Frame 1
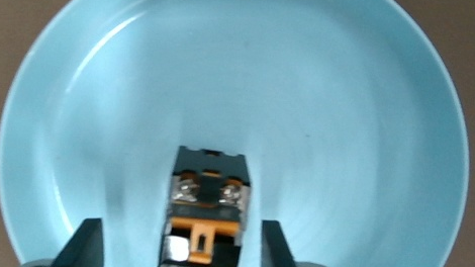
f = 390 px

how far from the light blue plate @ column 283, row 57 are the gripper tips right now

91 mm

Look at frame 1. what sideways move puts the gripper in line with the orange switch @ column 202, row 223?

9 mm right

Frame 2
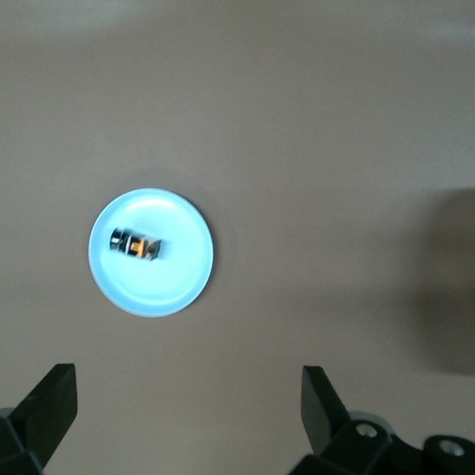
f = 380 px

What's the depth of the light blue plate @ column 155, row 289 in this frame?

570 mm

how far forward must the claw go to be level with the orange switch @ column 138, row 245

376 mm

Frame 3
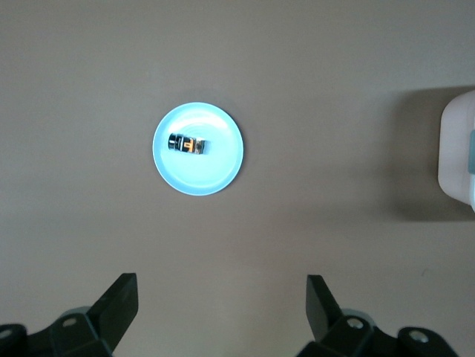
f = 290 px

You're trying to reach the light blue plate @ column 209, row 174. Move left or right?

Left

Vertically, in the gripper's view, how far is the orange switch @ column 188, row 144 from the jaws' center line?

100 mm up

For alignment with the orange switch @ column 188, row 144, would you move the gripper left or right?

Left

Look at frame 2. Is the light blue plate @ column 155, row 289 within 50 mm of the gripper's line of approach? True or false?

False

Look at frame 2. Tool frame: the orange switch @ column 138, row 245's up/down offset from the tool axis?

25 mm up

